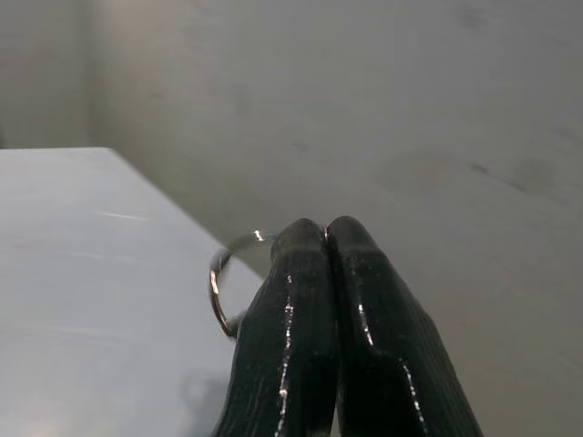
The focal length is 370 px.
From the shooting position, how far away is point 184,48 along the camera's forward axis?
0.817 meters

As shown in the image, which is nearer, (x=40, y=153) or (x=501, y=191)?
(x=501, y=191)

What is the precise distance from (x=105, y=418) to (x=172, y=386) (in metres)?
0.039

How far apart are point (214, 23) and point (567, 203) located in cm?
71.1

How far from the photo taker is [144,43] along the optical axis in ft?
3.119

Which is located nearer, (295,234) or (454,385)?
(454,385)

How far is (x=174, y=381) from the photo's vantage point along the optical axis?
237 mm

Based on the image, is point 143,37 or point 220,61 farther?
point 143,37

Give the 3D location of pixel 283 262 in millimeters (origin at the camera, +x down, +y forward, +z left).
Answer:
(10, 73, 1)

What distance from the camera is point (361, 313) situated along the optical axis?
0.206 feet

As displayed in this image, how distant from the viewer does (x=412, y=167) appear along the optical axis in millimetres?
376

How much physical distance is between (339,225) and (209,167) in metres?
0.744

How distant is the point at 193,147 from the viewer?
0.833m

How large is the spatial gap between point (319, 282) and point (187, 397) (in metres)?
0.200

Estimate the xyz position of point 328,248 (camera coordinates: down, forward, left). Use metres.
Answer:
(0.008, 0.085, -0.009)

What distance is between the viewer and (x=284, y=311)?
0.201ft

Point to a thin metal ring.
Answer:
[220,283]

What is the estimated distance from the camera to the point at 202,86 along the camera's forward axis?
0.794 m
